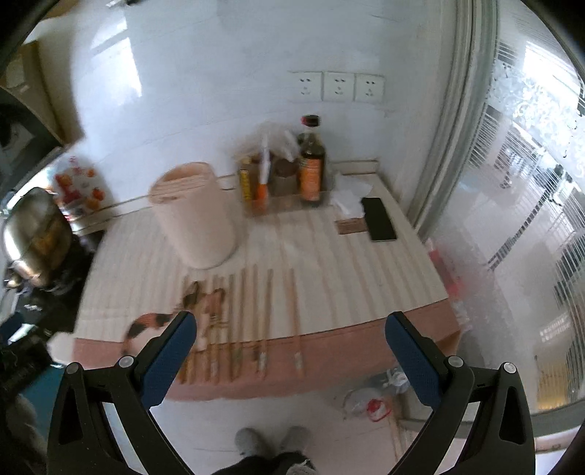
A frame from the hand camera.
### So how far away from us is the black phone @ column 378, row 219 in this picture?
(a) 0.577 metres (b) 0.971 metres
a

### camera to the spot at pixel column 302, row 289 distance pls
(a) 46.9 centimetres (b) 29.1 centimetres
a

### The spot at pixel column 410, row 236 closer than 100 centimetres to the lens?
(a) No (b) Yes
b

